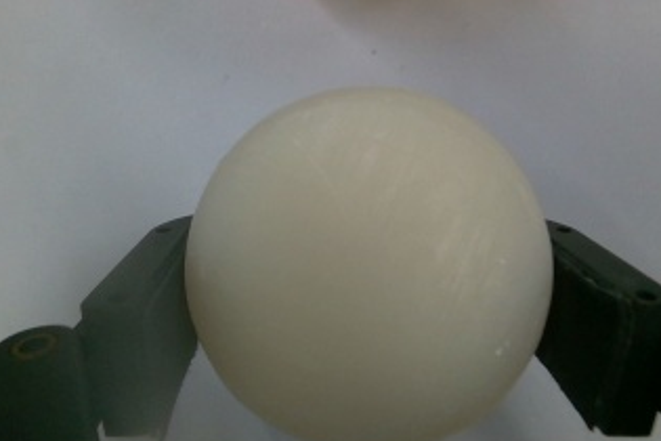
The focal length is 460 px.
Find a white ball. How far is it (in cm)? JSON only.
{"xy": [370, 253], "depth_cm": 6.3}
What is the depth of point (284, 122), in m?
0.070
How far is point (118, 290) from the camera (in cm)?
6.8
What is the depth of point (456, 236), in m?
0.063
